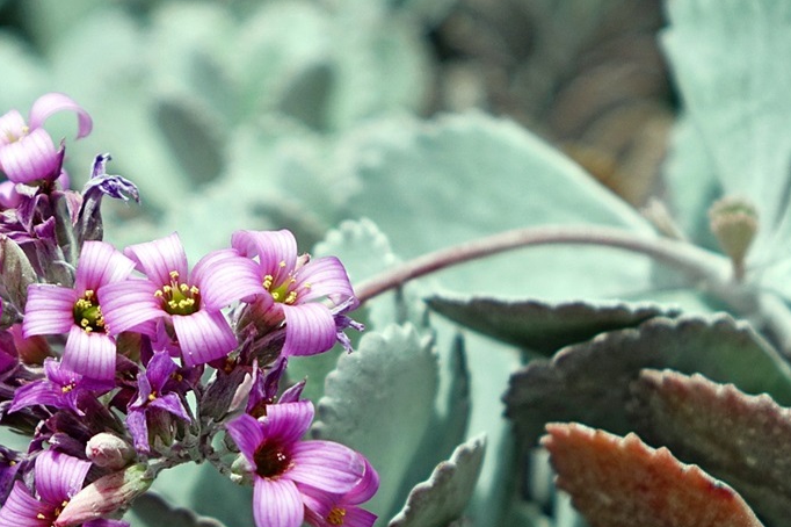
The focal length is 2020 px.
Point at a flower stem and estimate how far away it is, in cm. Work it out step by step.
Pixel: (559, 235)
Edge pixels: (357, 288), (723, 258)
Size in the image = √((723 - 357)² + (288 - 258)²) = 367 px
True size ≈ 4.7 cm
Depth = focal length × true size / size in the image = 2020 × 4.7 / 367 = 25.9 cm
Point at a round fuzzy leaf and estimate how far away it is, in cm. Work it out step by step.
Pixel: (493, 201)
Edge pixels: (356, 151), (650, 267)
Size in the image = √((650 - 356)² + (267 - 151)²) = 316 px
True size ≈ 4.6 cm
Depth = focal length × true size / size in the image = 2020 × 4.6 / 316 = 29.4 cm
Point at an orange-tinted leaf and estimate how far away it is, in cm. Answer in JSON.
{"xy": [665, 513], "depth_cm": 24.4}
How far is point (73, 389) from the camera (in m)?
0.223
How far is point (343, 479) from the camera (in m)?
0.222
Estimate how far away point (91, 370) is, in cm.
21.8
